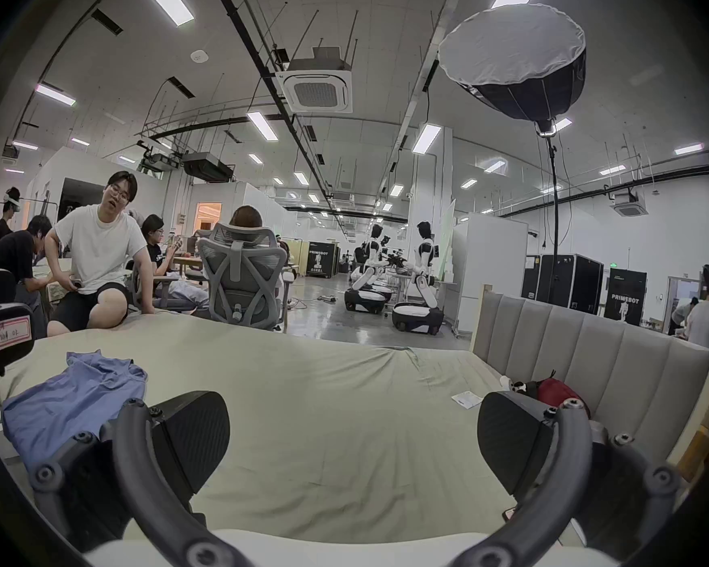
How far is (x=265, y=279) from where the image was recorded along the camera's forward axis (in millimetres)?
1259

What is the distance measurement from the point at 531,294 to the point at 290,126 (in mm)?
5968

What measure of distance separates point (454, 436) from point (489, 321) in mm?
701

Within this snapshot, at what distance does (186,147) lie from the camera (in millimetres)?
5091

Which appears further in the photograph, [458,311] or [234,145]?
[234,145]

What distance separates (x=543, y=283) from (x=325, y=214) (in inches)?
258.64

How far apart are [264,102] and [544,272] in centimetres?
654.2

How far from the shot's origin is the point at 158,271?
135.9 cm

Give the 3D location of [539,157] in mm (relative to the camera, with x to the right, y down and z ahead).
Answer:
(5605, -3803, 4748)

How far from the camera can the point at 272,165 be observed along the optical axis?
270.30 inches

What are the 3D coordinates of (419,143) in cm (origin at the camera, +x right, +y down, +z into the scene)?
(132.4, -283.7, 399.6)

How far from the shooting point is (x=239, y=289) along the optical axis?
1.25 meters

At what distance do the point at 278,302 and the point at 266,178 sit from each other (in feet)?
23.34

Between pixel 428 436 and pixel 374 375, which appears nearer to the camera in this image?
pixel 428 436

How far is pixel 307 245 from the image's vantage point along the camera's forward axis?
7119 millimetres

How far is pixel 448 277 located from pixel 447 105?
420.1cm

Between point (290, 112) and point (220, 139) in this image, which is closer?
point (290, 112)

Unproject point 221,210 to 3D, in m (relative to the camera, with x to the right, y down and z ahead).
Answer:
(-4.048, -2.234, 6.039)

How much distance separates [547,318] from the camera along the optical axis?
62.9 cm

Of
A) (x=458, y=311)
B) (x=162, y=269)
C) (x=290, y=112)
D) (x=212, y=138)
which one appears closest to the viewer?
(x=162, y=269)

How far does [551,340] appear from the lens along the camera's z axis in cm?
58.6

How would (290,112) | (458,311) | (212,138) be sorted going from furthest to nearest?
(212,138)
(290,112)
(458,311)

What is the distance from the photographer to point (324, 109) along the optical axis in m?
2.95
